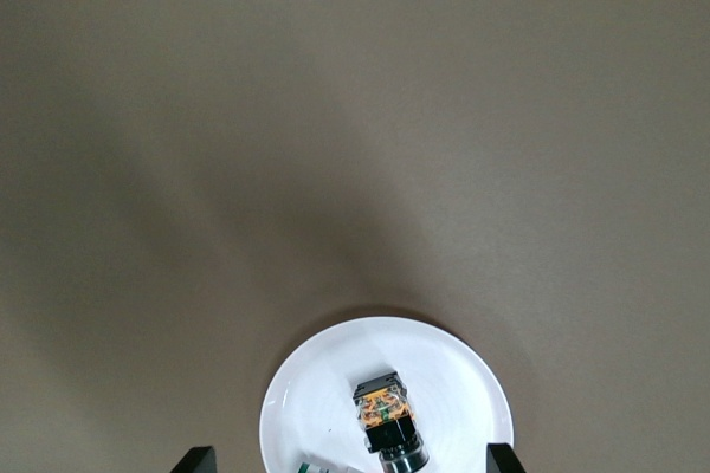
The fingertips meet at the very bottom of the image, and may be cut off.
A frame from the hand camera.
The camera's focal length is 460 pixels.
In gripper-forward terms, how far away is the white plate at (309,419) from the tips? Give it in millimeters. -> The white plate at (309,419) is 177 mm ahead.
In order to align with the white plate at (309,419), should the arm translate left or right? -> From what I can see, left.
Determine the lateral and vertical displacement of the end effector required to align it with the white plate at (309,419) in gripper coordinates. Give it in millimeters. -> Shift 42 mm to the left and 62 mm down.
